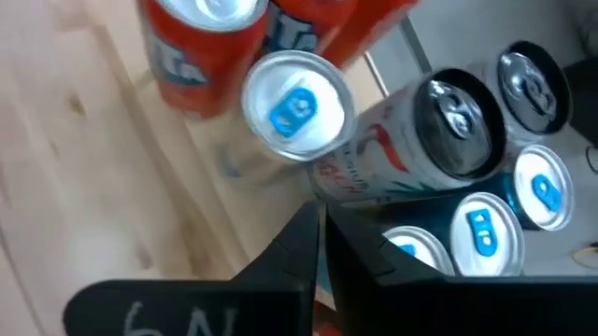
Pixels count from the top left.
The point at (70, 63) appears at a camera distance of 10.4in.
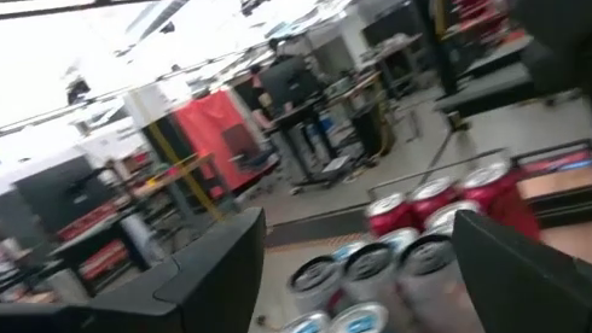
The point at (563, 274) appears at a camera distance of 2.5in.
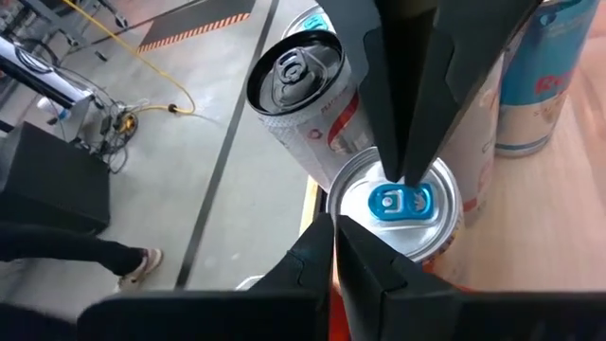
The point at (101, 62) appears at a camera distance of 131.1in.
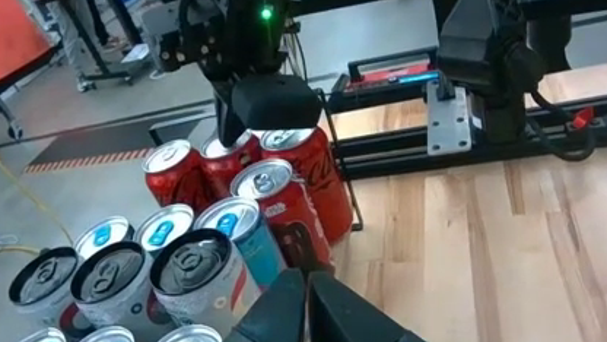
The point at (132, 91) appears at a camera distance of 154.4in.
